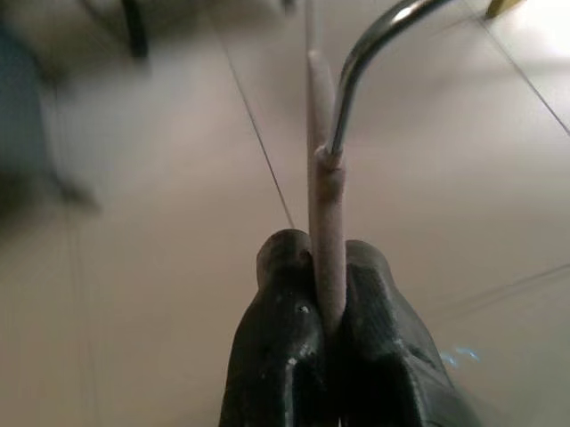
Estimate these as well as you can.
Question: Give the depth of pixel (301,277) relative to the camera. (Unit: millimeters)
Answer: About 70 millimeters.

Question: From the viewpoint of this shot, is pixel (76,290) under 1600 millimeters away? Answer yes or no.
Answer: yes

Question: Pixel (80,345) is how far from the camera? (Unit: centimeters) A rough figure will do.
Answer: That's 87 centimeters.

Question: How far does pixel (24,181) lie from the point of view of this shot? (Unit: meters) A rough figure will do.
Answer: 0.81 meters, roughly.

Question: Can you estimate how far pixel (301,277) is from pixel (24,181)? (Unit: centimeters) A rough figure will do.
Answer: The distance is about 96 centimeters.

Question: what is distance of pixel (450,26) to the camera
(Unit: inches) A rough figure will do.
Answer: 34 inches.

